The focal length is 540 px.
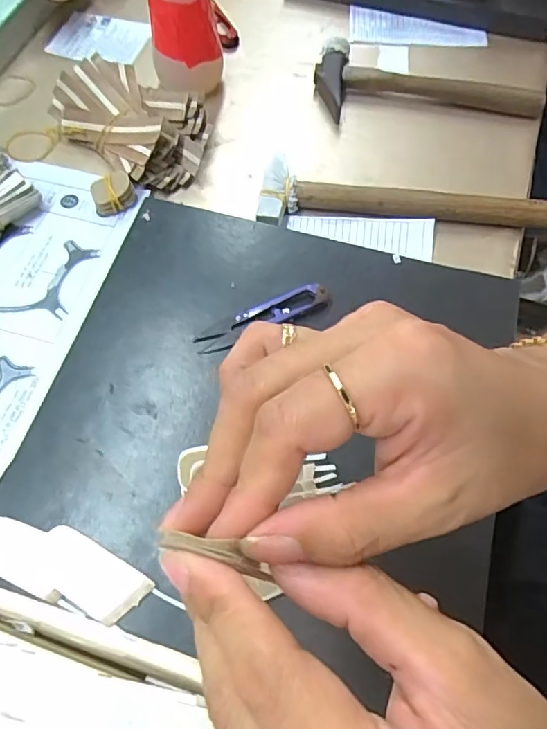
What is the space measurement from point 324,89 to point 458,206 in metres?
0.178

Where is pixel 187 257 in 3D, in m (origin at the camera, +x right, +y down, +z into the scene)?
(-0.066, -0.082, 0.413)

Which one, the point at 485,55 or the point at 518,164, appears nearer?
the point at 518,164

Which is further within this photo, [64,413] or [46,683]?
[64,413]

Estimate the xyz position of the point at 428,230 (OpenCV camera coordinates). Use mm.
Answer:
(129, -111, 444)

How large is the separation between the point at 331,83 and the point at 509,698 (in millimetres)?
512

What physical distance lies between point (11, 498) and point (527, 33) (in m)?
0.640

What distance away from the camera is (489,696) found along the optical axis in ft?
0.431

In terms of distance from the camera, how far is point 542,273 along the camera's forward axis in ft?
3.469

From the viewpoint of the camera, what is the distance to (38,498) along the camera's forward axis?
337 millimetres

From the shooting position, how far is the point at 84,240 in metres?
0.448

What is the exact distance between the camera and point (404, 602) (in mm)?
144

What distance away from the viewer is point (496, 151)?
502 mm

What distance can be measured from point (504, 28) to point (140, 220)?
1.428 feet

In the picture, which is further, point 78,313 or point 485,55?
point 485,55

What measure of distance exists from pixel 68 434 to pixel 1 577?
9.0 centimetres

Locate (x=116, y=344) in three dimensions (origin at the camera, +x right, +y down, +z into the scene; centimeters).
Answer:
(-11.1, -1.4, 38.2)

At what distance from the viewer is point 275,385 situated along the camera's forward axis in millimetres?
151

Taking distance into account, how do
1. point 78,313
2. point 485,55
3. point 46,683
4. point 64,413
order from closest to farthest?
point 46,683, point 64,413, point 78,313, point 485,55

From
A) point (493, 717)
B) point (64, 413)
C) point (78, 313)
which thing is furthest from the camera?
point (78, 313)

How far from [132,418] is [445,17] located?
0.528 meters

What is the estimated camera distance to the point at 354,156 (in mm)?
488

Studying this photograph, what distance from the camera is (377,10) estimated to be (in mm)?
572
